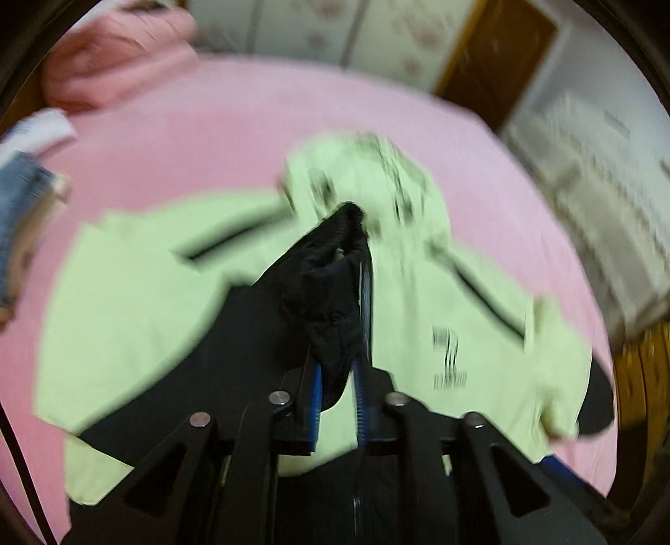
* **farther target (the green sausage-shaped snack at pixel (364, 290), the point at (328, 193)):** Green sausage-shaped snack not found.
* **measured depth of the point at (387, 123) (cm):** 62.9
